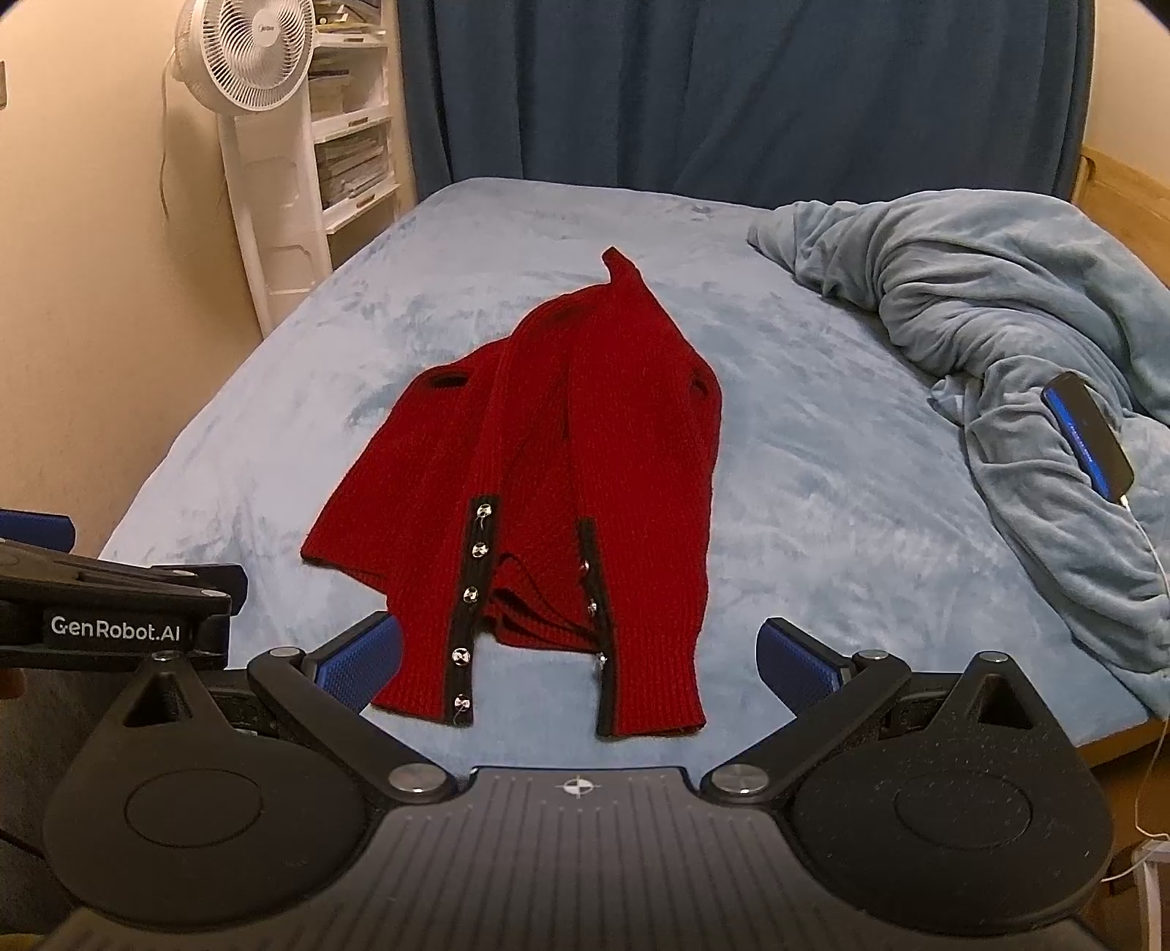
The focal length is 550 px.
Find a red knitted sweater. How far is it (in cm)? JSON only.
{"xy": [530, 497], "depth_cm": 47.2}
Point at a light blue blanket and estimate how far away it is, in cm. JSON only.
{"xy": [850, 523], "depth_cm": 51.8}
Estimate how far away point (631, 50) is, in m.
1.130
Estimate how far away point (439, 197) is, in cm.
129.0
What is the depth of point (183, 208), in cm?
85.6
